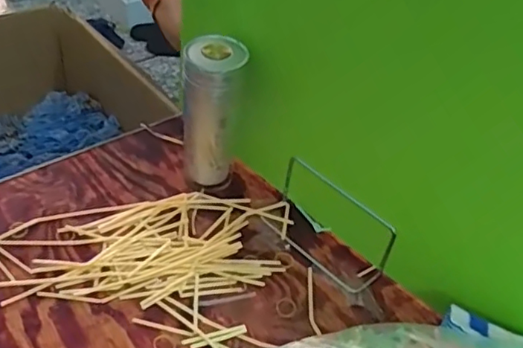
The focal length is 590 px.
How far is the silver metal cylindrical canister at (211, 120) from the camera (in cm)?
68.9
